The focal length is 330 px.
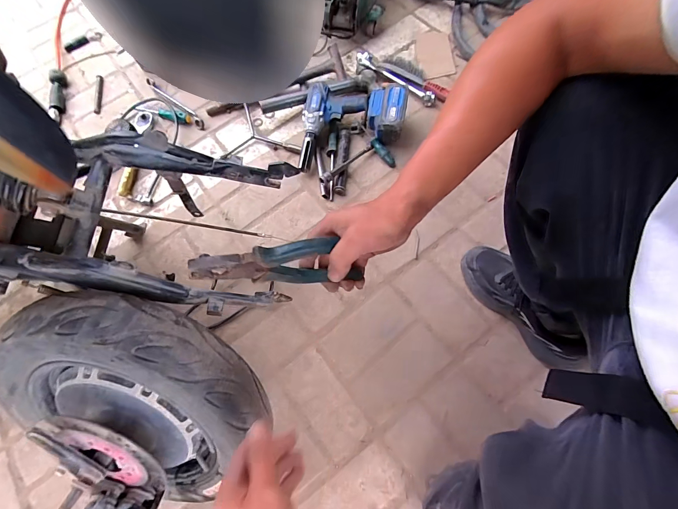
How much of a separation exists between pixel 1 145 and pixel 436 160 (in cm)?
31.5

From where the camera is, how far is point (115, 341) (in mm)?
341

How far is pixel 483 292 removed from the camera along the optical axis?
26.05 inches

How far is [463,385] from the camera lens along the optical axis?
62.6 cm

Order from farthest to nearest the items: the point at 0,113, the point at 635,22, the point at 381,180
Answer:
the point at 381,180
the point at 635,22
the point at 0,113

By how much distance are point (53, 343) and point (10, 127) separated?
303 mm

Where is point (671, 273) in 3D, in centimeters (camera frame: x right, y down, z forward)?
(24.3, 1.4, 25.5)

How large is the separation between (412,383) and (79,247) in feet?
1.901

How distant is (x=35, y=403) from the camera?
43.5cm

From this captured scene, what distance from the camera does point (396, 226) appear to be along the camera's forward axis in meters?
0.326

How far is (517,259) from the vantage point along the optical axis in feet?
1.677

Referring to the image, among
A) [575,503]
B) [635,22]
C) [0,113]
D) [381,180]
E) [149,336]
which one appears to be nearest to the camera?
[0,113]

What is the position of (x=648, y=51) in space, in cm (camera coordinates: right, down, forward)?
(22.2, -14.6, 24.9)

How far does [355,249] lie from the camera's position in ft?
1.057

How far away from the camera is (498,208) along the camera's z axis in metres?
0.764

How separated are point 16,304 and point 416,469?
0.933 metres

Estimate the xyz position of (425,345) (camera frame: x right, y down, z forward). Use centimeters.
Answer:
(16.8, 17.9, 65.4)

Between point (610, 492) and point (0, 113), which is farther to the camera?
point (610, 492)

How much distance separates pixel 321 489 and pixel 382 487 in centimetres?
10.7

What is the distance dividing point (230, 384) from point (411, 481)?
398mm

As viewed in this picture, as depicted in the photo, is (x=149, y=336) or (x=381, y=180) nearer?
(x=149, y=336)

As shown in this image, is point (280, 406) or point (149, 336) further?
point (280, 406)

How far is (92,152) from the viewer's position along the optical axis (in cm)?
44.1
